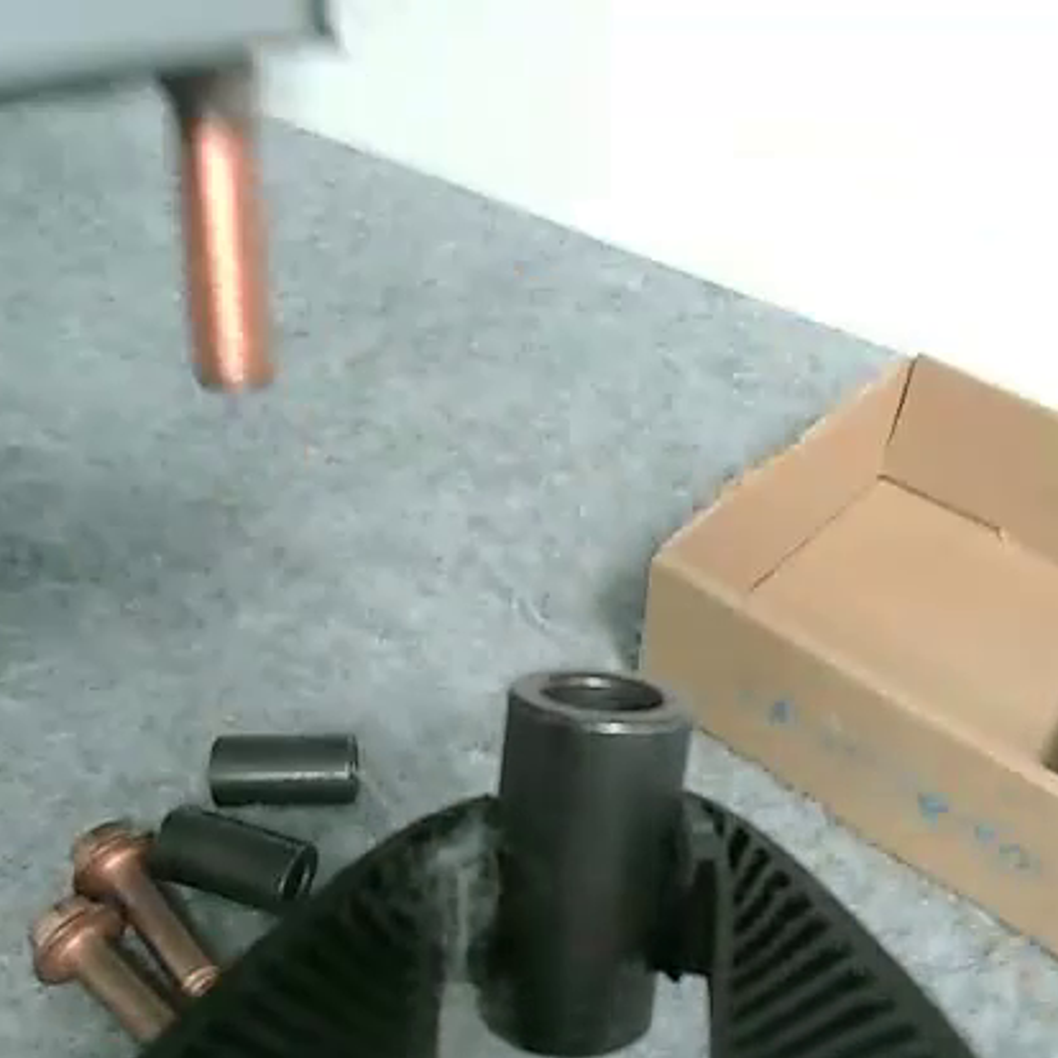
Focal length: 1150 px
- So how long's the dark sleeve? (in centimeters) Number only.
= 3.9
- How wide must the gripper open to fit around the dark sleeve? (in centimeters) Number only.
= 1.8
